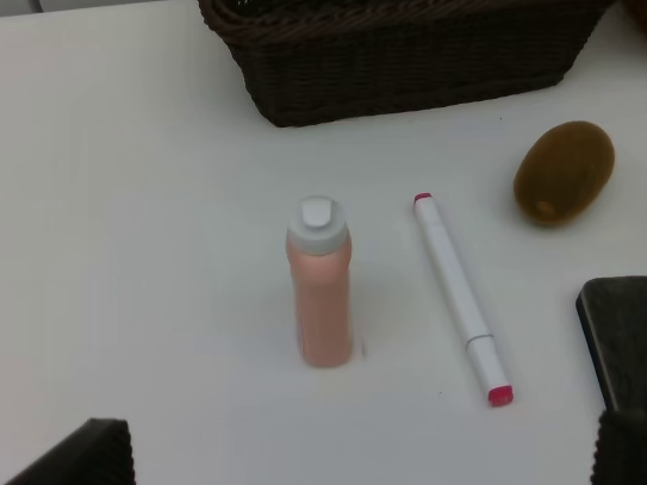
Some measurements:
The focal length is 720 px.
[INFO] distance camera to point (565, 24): 52.0 cm
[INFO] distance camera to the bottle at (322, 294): 37.3 cm
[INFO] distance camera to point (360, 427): 40.8 cm
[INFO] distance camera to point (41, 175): 53.2 cm
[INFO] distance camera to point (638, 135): 54.5 cm
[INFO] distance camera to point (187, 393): 42.3 cm
